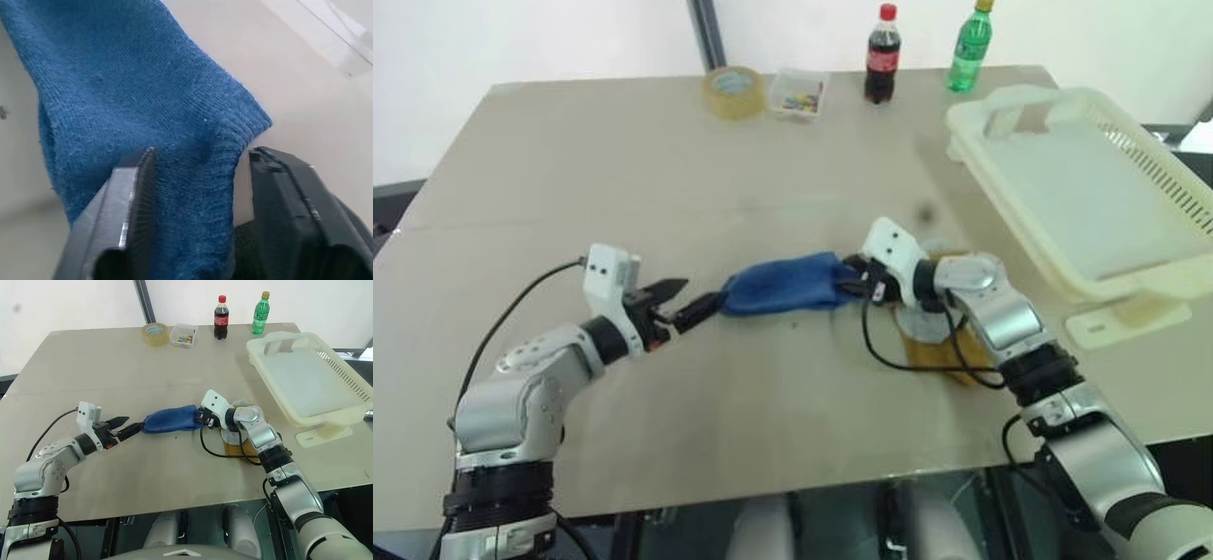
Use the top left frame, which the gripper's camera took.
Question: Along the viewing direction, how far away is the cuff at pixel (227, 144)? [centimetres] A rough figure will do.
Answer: 10 cm

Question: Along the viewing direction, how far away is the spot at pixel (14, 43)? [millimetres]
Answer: 121 mm

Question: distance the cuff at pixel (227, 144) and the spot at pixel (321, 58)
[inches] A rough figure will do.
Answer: 5 in

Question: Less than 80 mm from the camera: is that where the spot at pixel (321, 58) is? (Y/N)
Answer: N

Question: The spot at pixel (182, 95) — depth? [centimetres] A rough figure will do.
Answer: 12 cm

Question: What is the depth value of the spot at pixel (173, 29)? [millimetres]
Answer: 130 mm

